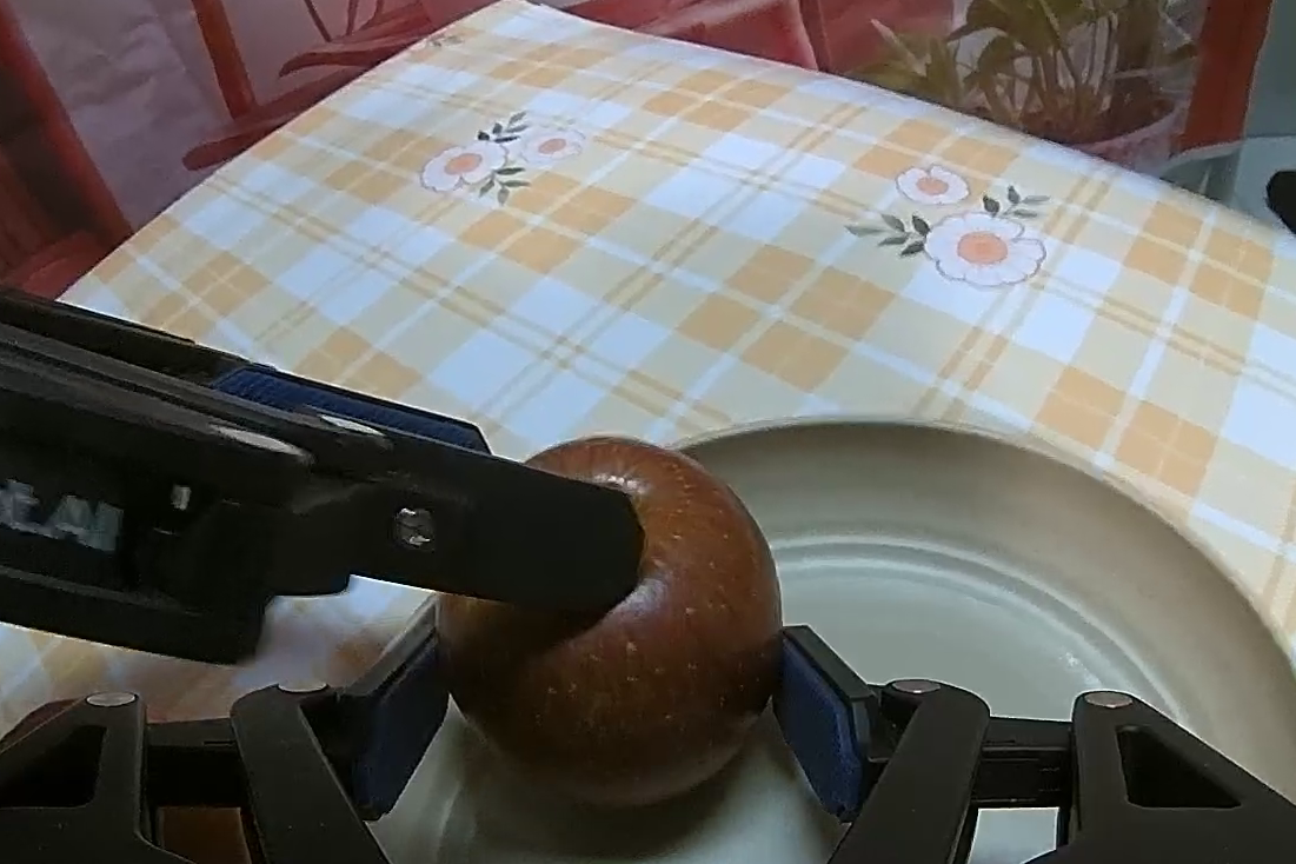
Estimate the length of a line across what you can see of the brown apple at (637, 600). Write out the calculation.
Physical size ~ 5.3 cm
Opposite edges: (525, 772), (716, 480)
Size in the image = sqrt((716 - 525)**2 + (772 - 480)**2) = 349 px
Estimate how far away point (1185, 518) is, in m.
0.18
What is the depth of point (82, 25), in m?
0.46
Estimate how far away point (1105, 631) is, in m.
0.16
